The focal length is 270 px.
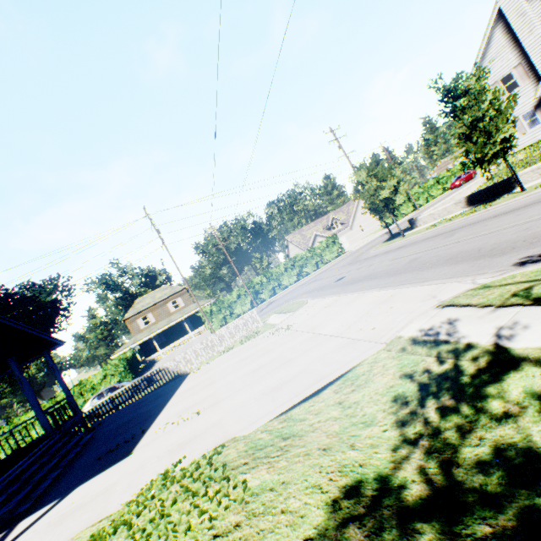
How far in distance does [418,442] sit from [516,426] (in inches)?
42.9

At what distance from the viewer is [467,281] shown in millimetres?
7488

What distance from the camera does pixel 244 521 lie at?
9.60 ft

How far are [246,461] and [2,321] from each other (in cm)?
1148

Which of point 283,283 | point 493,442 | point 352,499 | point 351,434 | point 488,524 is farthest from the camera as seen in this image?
point 283,283

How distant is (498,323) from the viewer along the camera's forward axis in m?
4.84

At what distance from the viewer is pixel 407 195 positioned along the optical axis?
145 ft

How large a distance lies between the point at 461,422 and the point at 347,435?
1562 millimetres

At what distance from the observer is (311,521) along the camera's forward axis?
2.68 meters

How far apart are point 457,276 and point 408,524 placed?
7522 millimetres

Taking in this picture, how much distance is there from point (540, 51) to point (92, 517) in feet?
112

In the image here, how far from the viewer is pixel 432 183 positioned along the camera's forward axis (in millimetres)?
45906

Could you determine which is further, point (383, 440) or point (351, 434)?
point (351, 434)

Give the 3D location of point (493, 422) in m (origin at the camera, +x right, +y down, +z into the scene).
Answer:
(2.69, 1.83, 3.27)

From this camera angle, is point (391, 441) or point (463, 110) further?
point (463, 110)

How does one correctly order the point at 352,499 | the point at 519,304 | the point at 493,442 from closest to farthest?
the point at 352,499 < the point at 493,442 < the point at 519,304

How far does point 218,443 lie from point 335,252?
35677mm

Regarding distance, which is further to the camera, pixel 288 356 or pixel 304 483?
pixel 288 356

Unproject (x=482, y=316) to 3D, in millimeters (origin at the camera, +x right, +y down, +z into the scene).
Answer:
(4159, 905, 5312)

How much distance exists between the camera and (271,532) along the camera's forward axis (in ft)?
8.77

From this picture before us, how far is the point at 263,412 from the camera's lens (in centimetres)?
599

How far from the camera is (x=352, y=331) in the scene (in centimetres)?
855

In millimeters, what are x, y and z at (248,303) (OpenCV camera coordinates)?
(-2806, 4237, 35219)
